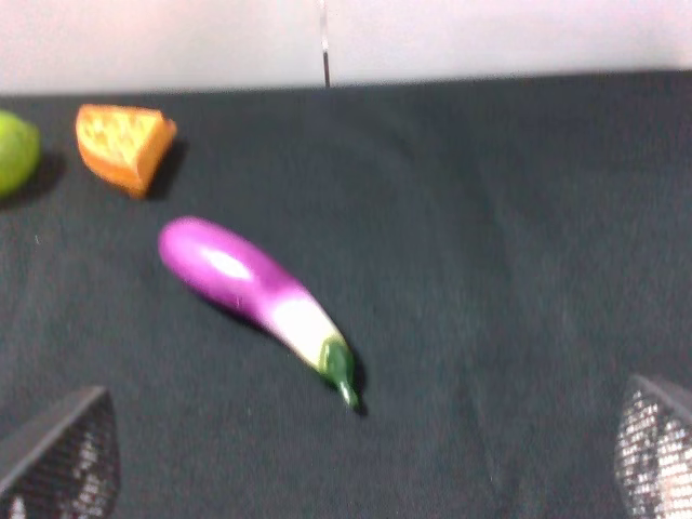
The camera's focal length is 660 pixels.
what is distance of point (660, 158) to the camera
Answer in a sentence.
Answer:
Relative to the camera, point (660, 158) sits at a depth of 57.0 centimetres.
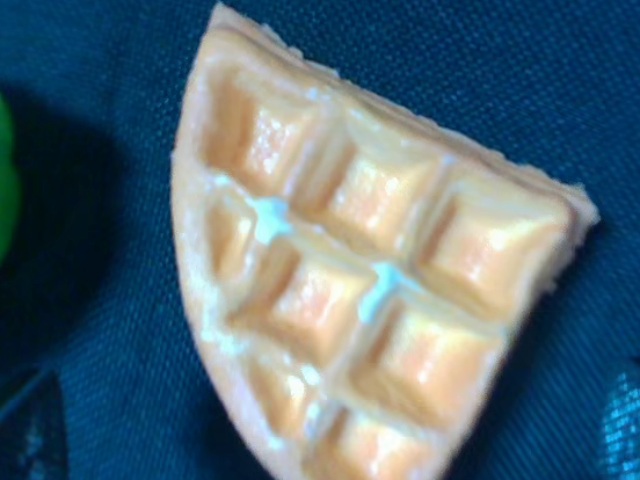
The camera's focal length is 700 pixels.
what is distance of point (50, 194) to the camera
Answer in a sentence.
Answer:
Relative to the camera, point (50, 194) sits at a depth of 16.1 centimetres.
